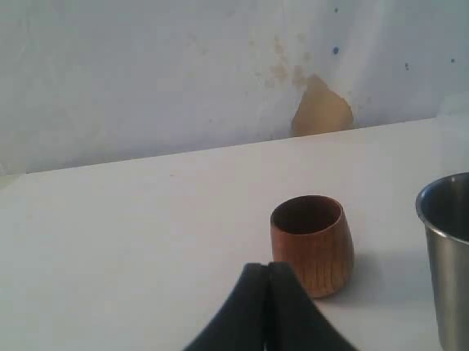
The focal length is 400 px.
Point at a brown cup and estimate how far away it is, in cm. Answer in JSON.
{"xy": [311, 238], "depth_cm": 32.5}
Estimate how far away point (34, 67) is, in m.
0.754
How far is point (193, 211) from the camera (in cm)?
55.4
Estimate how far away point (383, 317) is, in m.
0.336
